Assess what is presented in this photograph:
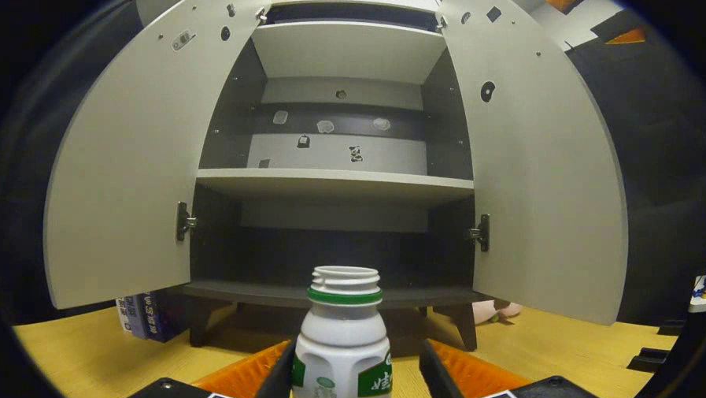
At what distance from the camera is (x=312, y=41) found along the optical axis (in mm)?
561

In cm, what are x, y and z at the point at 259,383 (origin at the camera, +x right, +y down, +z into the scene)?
(-4.5, 9.5, 8.1)

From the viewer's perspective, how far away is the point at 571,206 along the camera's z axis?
0.623 ft

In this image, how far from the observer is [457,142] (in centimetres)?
49.9

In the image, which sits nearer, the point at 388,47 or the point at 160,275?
the point at 160,275

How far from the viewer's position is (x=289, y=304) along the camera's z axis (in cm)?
34.7

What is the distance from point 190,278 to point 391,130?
660mm

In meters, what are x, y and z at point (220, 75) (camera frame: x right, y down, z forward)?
(-0.256, -0.281, 0.386)

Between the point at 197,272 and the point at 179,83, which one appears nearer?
the point at 179,83

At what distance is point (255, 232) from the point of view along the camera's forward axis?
2.015ft

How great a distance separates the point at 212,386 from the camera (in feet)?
0.218

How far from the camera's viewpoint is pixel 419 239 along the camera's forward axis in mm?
642

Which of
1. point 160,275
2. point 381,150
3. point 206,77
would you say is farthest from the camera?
point 381,150

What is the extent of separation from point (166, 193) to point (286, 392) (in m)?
0.323

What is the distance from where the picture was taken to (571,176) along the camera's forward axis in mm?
190

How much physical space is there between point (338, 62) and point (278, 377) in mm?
810

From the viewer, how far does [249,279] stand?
449 mm

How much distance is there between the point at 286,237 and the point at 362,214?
204 mm

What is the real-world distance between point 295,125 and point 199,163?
383 mm

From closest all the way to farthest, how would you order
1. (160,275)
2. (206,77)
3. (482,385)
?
(482,385)
(160,275)
(206,77)

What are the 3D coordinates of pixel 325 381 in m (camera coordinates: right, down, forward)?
(-0.014, 0.098, 0.090)

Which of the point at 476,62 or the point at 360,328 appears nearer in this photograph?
the point at 360,328

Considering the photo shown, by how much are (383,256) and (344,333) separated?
1.801 feet
